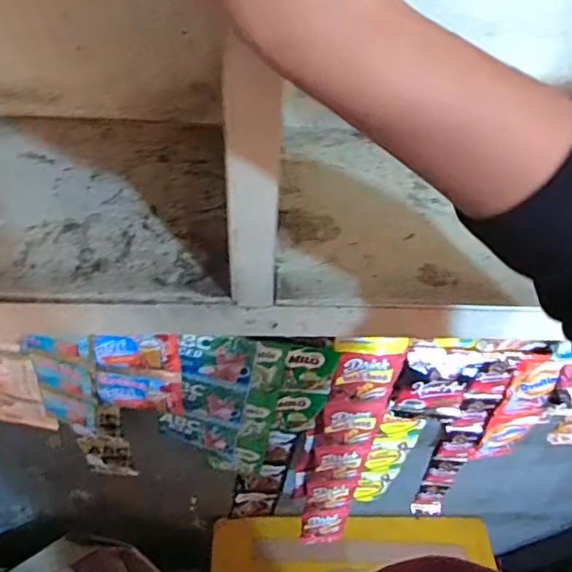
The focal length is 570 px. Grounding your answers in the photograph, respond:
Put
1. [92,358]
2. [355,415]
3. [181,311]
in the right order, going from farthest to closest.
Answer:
[355,415], [92,358], [181,311]

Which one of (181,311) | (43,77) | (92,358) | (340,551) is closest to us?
(181,311)

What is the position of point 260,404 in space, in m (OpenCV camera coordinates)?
(-0.033, 0.158, 0.765)

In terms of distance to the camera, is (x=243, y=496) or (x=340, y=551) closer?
(x=243, y=496)

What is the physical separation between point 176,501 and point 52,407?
0.74m

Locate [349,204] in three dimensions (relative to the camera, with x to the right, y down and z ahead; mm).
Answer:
(59, -76, 533)

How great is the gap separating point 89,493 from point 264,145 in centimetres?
133.2

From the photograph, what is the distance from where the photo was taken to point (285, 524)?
1489mm

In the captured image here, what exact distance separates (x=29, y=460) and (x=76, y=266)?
1.01m

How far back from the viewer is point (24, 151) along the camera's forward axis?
56.6 cm

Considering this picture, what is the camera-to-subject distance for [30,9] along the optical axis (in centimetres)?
53.3

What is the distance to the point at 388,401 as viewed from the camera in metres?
0.79

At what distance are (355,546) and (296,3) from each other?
4.513 feet

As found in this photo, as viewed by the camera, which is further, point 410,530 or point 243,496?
point 410,530

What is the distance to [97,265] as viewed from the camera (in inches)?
18.35

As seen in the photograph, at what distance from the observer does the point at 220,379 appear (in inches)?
28.47

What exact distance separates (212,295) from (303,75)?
0.26 m

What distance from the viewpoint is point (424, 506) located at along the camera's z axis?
3.337 feet

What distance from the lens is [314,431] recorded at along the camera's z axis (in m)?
0.86

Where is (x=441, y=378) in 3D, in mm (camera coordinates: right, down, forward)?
(198, 119, 733)

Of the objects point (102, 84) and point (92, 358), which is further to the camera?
point (92, 358)

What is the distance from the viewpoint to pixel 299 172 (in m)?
0.56

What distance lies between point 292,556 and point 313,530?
1.192ft
